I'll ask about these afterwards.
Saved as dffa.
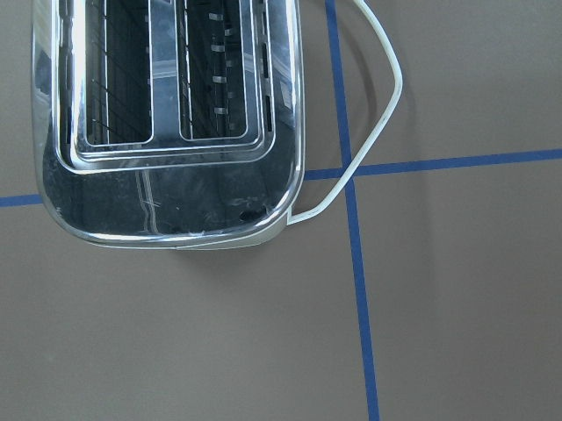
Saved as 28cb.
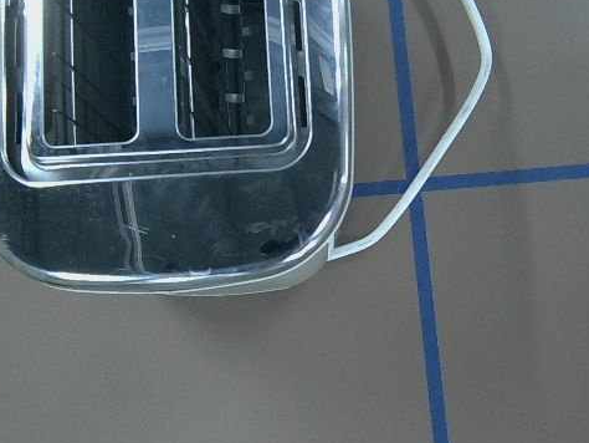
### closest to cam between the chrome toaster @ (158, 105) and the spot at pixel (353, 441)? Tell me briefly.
Should be the chrome toaster @ (158, 105).

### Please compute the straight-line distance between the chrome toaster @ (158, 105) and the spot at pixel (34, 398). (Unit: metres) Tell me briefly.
About 0.270 metres apart.

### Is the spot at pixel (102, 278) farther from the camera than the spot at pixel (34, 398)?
no

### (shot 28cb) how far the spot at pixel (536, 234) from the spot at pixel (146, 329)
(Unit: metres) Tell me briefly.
Somewhere around 0.280 metres.

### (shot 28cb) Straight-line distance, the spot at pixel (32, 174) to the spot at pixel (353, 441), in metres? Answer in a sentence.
I get 0.268 metres.

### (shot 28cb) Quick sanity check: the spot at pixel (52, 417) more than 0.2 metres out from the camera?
yes

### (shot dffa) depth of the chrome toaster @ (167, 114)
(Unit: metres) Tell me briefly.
0.225 metres.

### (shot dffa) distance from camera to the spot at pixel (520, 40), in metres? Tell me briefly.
Roughly 0.419 metres.

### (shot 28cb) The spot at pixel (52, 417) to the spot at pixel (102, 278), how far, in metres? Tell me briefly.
Around 0.227 metres, point to point.

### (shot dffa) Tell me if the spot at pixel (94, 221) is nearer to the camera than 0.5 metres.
yes

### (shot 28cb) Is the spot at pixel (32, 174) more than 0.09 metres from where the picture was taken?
yes

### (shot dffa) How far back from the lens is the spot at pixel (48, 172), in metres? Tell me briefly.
0.223 metres.

